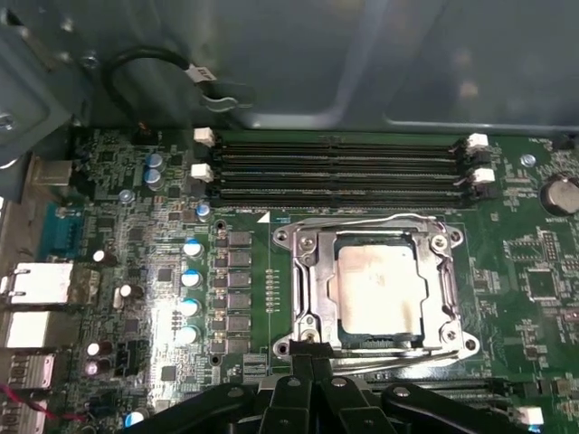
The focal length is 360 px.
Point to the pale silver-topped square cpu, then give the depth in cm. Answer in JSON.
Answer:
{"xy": [374, 290], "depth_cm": 17.8}

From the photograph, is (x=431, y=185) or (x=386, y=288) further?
(x=431, y=185)

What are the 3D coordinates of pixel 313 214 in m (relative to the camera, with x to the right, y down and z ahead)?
(0.013, -0.004, 0.196)

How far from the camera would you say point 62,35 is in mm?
136

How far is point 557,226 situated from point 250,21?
0.652 ft

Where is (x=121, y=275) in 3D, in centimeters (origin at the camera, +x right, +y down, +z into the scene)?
(-8.5, 2.7, 18.0)

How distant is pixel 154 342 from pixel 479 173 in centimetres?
18.7

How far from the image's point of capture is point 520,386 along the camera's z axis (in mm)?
167

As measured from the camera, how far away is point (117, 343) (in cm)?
16.7

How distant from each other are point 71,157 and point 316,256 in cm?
14.3

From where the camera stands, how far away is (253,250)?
0.618ft

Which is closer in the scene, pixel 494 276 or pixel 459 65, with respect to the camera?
pixel 459 65

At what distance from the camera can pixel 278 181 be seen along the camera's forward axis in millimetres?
197

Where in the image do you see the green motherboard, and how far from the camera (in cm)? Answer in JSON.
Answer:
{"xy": [135, 154], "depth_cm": 19.9}

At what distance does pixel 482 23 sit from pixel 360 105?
66 mm

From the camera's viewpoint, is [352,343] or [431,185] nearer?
[352,343]

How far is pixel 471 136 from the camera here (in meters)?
0.195

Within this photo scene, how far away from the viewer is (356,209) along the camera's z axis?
0.648ft

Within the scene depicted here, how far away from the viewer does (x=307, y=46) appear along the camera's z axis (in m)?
0.154
